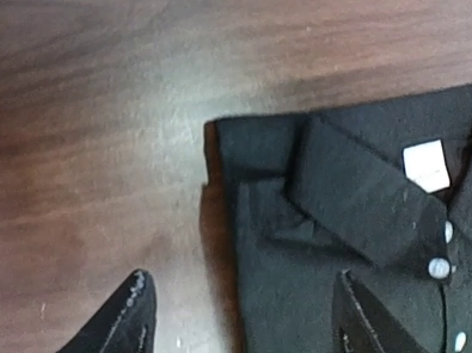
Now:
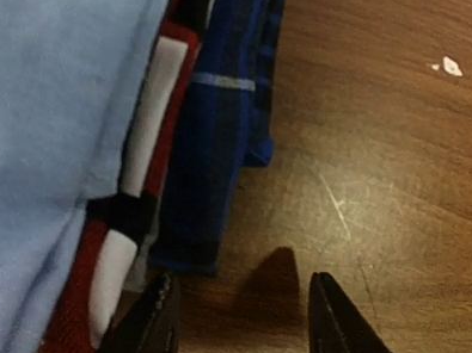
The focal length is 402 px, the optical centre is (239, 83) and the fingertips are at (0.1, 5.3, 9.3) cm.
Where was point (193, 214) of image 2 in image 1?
out of view
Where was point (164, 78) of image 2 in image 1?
out of view
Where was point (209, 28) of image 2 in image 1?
out of view
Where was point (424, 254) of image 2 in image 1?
[96, 21]
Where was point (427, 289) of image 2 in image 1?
[107, 41]
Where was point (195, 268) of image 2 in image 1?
out of view
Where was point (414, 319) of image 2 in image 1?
[104, 61]
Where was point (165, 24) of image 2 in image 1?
out of view
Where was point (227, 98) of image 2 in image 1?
out of view
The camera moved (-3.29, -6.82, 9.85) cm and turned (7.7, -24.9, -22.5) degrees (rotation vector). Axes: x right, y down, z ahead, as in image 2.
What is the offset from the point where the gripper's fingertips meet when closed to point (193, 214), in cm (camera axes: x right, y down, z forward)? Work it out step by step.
In image 1: out of view, so can't triangulate
Estimated depth ~ 10.1 cm
Right of the camera = (x - centre x) * depth / focal length = (193 - 239) * 10.1 / 402 = -1.2 cm
Down from the camera = (y - centre y) * depth / focal length = (214 - 83) * 10.1 / 402 = 3.3 cm
Offset = (right, down, depth) - fingertips = (-1.2, 3.3, 10.1) - (0.1, 5.3, 9.3) = (-1.3, -2.0, 0.8) cm
Is that point where the fingertips would close? maybe
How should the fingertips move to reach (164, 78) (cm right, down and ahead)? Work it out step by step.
In image 1: out of view, so can't triangulate
Estimated depth ~ 8.4 cm
Right of the camera = (x - centre x) * depth / focal length = (164 - 239) * 8.4 / 402 = -1.6 cm
Down from the camera = (y - centre y) * depth / focal length = (78 - 83) * 8.4 / 402 = -0.1 cm
Offset = (right, down, depth) - fingertips = (-1.6, -0.1, 8.4) - (0.1, 5.3, 9.3) = (-1.7, -5.4, -0.9) cm
Is that point where the fingertips would close? no
